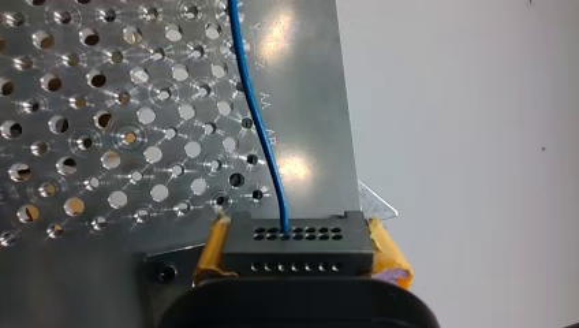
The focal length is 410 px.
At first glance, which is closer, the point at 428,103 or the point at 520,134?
the point at 428,103

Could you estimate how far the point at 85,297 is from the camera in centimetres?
20.4

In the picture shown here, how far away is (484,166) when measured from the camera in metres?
0.300

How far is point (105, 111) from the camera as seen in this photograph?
0.668 feet

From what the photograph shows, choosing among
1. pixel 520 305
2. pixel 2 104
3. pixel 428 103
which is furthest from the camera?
pixel 520 305

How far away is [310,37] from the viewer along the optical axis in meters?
0.234

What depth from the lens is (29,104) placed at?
194 millimetres

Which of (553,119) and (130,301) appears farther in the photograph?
(553,119)

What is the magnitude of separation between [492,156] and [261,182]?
18.0 centimetres

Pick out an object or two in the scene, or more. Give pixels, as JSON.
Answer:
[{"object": "blue cable", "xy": [262, 129]}, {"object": "black connector", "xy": [297, 238]}]

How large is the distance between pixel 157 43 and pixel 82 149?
6.5cm

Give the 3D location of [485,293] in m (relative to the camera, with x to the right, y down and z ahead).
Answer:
(0.148, 0.089, 0.314)

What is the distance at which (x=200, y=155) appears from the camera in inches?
8.56

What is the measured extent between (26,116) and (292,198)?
0.138 m

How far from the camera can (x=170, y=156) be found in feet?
0.699

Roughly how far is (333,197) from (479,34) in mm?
160

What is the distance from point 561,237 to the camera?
1.094 feet

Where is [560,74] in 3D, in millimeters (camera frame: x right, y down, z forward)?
(204, -77, 312)
